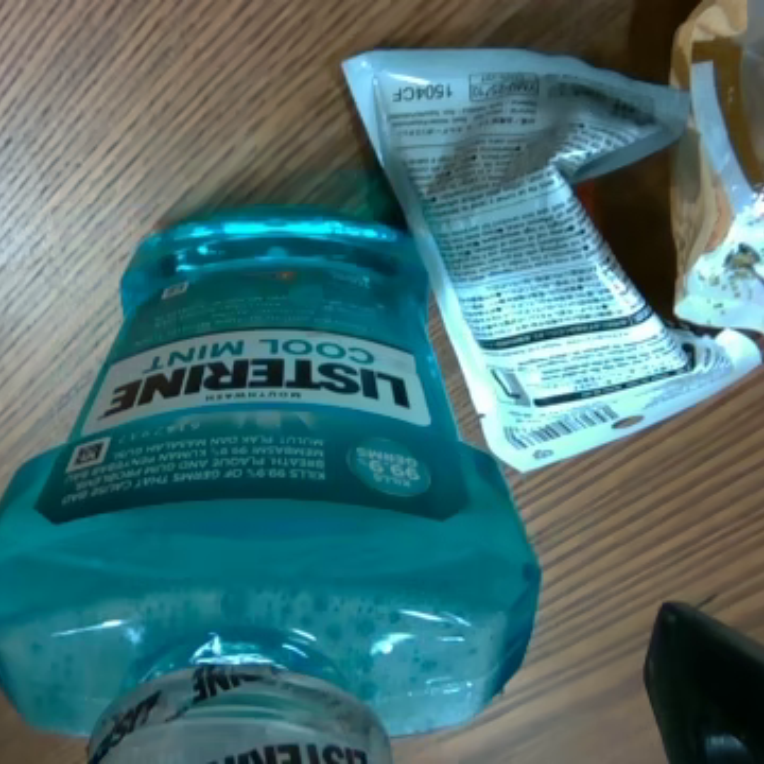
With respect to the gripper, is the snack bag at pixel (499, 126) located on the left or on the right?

Right

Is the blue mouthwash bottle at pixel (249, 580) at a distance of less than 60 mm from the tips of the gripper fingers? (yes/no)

Yes

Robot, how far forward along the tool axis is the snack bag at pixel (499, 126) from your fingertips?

Approx. 97 mm

